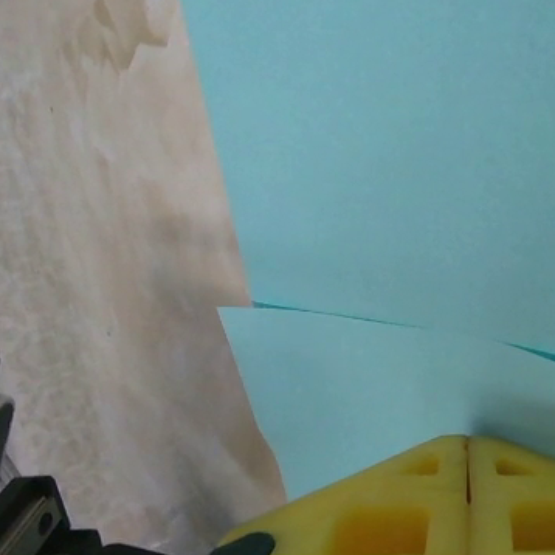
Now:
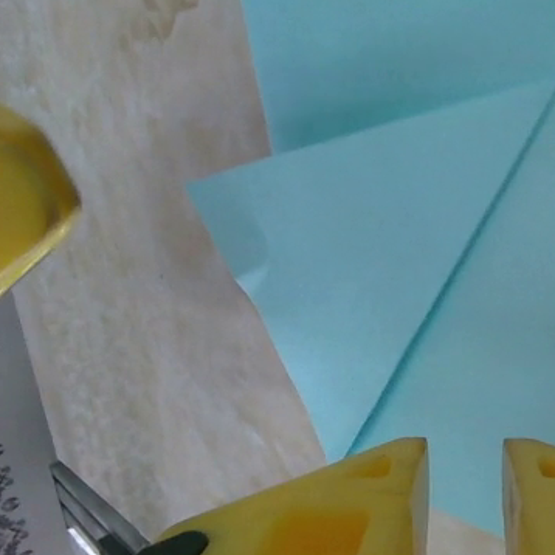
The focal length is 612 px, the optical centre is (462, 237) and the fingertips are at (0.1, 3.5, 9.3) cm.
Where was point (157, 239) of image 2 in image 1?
[104, 292]
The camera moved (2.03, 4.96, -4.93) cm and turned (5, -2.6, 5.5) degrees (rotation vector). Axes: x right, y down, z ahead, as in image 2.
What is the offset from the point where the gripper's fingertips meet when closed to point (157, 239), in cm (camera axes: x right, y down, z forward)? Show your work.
Match in image 1: (104, 292)
Lens distortion: small
Without the rotation = (104, 292) rotated by (-5, 2.6, -5.5) degrees = (145, 377)
Disparity in y = 377 − 239 = 138 px
Pixels from centre = 377 − 237 = 140 px
Depth = (focal length × move down − pixels from centre × move ahead) ÷ disparity = (612 × 4.96 − 140 × (-4.93)) ÷ 138 = (3035.52 − (-690.2)) ÷ 138 = 3725.72 ÷ 138 = 27.0 cm
Right of the camera = (x − centre x) × depth ÷ focal length = (157 − 462) × 27.0 ÷ 612 = -13.5 cm
Down from the camera = (y − centre y) × depth ÷ focal length = (239 − 237) × 27.0 ÷ 612 = 0.1 cm
From the fingertips = (right, down, depth) − fingertips = (-13.5, 0.1, 27.0) − (0.1, 3.5, 9.3) = (-13.6, -3.4, 17.7) cm
Between the fingers? no
